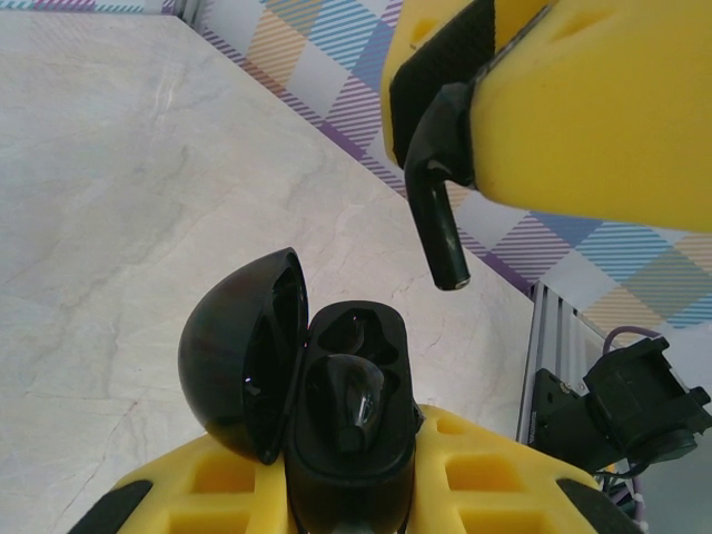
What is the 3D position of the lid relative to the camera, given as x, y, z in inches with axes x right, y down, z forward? (-0.6, 0.5, 2.4)
